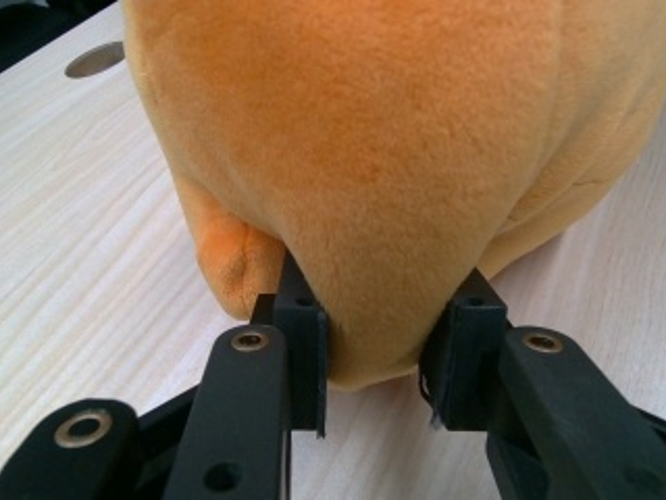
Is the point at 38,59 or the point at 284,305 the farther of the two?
the point at 38,59

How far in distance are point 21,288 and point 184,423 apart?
0.152 metres

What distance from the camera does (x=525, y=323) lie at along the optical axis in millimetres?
127

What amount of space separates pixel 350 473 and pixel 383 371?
36 millimetres

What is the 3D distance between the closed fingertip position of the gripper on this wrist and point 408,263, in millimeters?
40

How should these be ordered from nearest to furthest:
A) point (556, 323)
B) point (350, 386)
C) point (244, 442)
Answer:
point (244, 442), point (350, 386), point (556, 323)

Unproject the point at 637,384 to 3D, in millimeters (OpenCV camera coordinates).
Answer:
(75, 33, 111)

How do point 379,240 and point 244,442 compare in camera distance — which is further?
point 379,240

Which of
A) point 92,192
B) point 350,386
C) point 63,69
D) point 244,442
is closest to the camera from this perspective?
point 244,442

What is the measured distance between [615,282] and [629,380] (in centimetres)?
3.0

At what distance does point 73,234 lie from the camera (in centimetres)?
19.5

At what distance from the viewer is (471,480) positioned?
0.105 m

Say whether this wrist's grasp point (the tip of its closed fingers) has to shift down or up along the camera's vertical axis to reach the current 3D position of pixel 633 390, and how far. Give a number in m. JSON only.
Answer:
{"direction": "down", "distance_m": 0.027}

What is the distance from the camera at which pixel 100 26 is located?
1.203ft

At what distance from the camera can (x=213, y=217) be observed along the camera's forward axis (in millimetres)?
98

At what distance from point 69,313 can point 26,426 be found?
0.041 metres

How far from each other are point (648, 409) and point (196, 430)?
0.107 m

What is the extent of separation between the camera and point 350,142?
3.08 inches

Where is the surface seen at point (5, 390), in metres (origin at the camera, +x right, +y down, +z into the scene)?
(-0.109, 0.047, 0.148)

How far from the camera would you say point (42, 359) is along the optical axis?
154 mm

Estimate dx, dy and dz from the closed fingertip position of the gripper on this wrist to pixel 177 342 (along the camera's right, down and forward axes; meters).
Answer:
(-0.060, 0.023, 0.033)

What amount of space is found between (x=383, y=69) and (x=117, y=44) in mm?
335

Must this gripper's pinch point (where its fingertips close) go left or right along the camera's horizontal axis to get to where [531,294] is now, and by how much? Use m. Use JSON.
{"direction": "right", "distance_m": 0.049}

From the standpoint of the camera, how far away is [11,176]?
0.785ft

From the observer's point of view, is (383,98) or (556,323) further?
(556,323)

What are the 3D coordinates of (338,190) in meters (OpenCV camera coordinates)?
(0.001, -0.011, 0.082)

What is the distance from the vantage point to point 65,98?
11.40 inches
